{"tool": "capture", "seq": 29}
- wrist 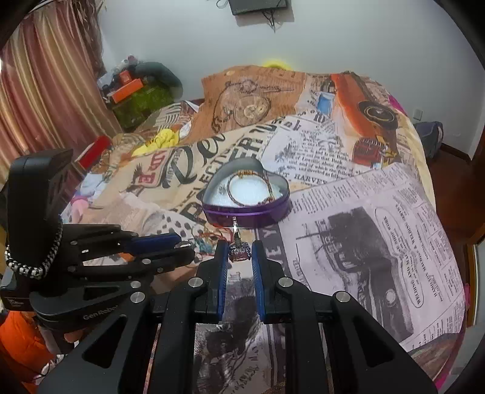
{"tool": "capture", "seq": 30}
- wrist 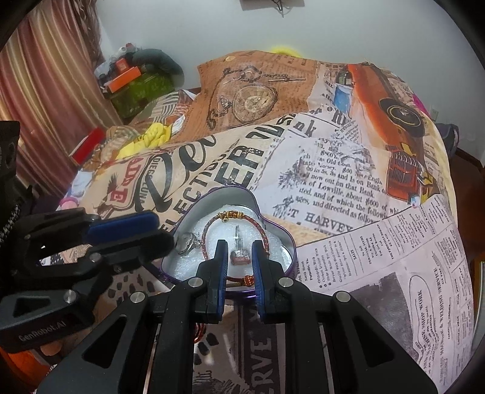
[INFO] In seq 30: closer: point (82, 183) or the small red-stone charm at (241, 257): The small red-stone charm at (241, 257)
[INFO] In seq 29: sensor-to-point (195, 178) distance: 12.0 in
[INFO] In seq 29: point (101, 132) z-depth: 55.6 in
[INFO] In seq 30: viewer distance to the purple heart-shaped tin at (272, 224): 5.5 in
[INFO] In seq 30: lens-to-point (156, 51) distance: 41.7 in
